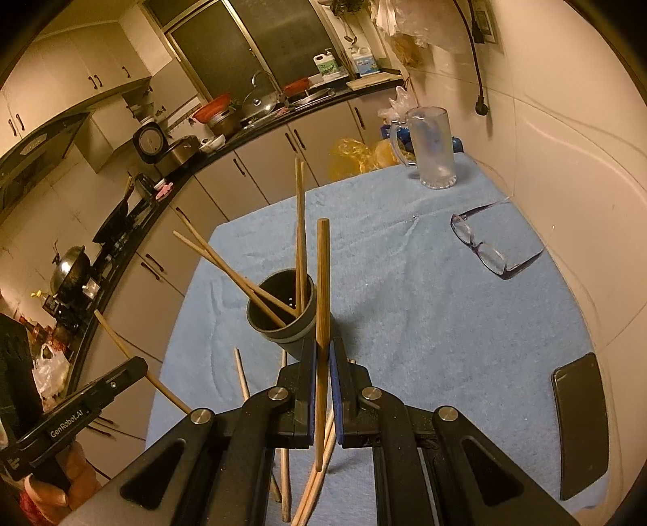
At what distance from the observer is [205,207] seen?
1.500 metres

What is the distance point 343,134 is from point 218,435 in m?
1.486

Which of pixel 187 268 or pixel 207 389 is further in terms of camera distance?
pixel 187 268

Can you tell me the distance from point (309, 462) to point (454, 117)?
3.293 ft

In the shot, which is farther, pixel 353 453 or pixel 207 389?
pixel 207 389

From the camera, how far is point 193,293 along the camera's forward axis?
0.517 meters

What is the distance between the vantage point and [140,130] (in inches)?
44.97

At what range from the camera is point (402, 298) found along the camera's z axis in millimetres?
315

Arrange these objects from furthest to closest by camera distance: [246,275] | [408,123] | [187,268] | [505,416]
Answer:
1. [187,268]
2. [246,275]
3. [408,123]
4. [505,416]

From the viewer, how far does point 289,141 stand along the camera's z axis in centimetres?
128.3

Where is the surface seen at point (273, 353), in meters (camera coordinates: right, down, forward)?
(-0.066, 0.104, 0.339)

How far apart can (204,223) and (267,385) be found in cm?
143.2

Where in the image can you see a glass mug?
(432, 149)

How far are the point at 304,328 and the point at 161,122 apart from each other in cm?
224.1

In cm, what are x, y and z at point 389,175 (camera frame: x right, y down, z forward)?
(15.6, -23.2, 50.7)

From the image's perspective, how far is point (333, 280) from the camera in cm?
38.2

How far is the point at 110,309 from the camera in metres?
0.750

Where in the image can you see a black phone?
[582, 424]

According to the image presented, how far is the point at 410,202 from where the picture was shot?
42.6 centimetres

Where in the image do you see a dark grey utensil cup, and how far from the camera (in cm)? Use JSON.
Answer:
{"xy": [282, 336], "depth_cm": 24.4}
